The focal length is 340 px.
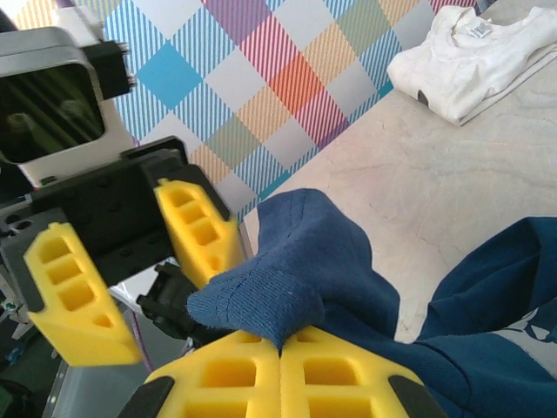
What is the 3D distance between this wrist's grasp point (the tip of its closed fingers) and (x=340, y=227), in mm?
46

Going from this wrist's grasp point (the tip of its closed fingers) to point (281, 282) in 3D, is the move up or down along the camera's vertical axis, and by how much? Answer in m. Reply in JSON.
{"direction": "up", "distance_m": 0.018}

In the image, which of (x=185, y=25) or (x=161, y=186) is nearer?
(x=161, y=186)

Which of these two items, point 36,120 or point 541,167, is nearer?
point 36,120

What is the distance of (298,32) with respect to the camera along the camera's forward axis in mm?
640

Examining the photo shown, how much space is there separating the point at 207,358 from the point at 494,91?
542 millimetres

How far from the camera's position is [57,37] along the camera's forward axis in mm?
127

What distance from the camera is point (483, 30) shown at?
0.531 meters

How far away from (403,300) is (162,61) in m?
0.550

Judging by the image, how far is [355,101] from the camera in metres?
0.733

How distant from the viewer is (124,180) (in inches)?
6.74

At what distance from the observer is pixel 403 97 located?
62.5cm

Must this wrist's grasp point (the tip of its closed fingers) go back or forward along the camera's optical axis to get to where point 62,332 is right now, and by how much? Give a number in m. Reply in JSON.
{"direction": "forward", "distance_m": 0.029}

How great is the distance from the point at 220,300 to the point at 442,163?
0.460 metres

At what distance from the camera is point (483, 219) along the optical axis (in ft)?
1.225

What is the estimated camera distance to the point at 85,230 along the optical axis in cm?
17.1

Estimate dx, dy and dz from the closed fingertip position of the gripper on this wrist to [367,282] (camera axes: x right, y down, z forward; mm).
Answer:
(30, -10, 24)

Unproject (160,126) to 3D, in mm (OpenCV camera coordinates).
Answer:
(-219, -161, 657)

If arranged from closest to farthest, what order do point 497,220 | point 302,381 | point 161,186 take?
point 302,381
point 161,186
point 497,220

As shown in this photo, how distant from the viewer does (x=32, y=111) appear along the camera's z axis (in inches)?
5.07

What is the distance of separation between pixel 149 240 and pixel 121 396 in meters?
0.556

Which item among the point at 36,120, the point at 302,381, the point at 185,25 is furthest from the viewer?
the point at 185,25

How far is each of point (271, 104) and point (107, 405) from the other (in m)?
0.646

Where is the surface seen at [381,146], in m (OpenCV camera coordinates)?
(0.181, -0.107, 0.577)

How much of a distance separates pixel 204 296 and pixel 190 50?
62.0 cm

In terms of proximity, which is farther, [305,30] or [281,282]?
[305,30]

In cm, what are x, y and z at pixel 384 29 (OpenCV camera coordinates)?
(21.9, -36.1, 67.7)
